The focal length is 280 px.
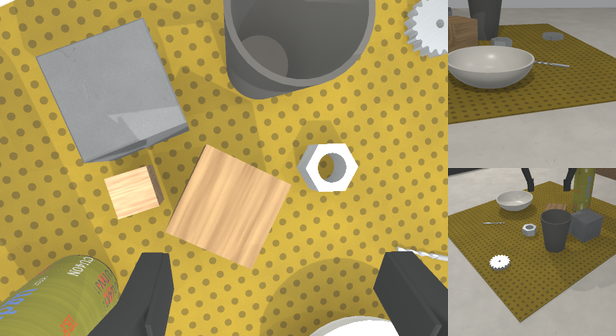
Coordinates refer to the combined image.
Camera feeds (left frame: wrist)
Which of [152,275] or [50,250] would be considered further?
[50,250]

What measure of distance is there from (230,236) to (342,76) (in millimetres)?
143

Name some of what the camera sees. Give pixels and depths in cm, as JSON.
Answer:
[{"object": "gear", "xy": [428, 27], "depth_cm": 19.7}, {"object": "cube", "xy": [227, 207], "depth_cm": 14.6}, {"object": "nut", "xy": [339, 171], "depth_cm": 19.5}, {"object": "block", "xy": [113, 93], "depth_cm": 13.4}, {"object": "cup", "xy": [292, 42], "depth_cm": 18.0}]

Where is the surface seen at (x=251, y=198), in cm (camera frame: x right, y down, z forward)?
(1.4, 1.6, 14.7)

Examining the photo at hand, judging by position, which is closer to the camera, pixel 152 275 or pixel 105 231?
pixel 152 275

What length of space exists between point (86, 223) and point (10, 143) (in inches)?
2.83

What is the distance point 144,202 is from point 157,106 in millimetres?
61

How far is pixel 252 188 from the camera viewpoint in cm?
14.7

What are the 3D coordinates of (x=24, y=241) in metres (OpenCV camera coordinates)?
(-0.134, 0.049, 0.186)

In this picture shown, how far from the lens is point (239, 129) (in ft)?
0.642

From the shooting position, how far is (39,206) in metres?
0.185

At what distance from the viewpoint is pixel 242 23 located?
16.5cm

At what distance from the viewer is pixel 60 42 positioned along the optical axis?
181 mm

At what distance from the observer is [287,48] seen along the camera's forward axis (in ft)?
0.615

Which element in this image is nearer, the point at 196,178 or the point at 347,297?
the point at 196,178

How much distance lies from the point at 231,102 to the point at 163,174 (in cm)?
6.9

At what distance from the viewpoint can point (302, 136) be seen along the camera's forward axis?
0.658ft

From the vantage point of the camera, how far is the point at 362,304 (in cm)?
21.2
